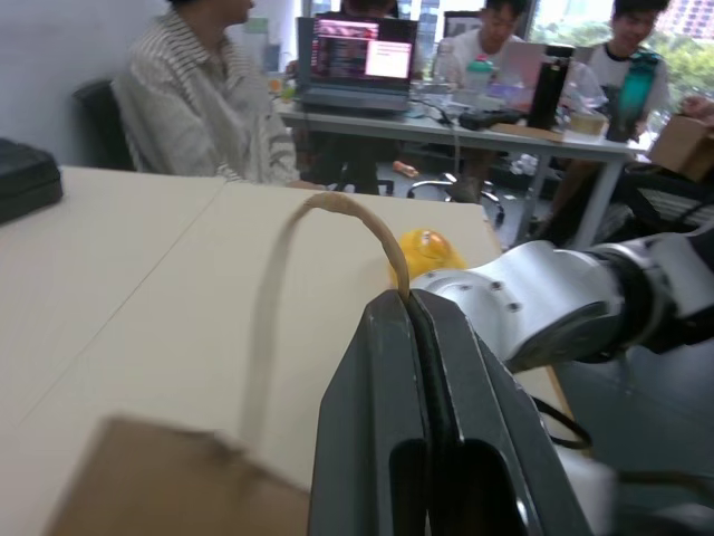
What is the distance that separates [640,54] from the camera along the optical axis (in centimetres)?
96.3

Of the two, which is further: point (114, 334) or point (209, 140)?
point (209, 140)

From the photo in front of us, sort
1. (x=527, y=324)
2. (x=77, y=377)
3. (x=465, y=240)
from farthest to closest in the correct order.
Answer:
1. (x=465, y=240)
2. (x=77, y=377)
3. (x=527, y=324)

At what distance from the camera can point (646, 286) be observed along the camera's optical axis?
9.93 inches

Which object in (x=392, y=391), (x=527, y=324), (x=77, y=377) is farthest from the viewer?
(x=77, y=377)

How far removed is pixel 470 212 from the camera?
718mm

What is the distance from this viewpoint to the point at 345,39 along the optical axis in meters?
1.198

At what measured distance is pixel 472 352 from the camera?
71mm

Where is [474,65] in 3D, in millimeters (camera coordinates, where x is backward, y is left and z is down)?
(-1355, -366, -635)

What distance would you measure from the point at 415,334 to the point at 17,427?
1.226 feet

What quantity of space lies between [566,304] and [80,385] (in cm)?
37.0

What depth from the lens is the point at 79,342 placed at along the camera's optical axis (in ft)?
1.336

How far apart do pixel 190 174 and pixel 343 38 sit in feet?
2.045

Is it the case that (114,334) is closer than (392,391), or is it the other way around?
(392,391)

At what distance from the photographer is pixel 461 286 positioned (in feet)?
0.716

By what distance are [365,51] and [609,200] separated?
80.6 centimetres

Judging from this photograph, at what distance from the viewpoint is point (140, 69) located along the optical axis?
81.1 cm

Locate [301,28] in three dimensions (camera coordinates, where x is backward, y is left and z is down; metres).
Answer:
(-1.197, 0.150, -0.663)

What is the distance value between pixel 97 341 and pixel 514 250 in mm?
377

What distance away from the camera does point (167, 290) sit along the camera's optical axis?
0.479 m

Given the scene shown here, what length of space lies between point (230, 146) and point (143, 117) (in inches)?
6.76

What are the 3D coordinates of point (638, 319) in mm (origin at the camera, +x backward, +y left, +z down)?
(-251, -162, 29)
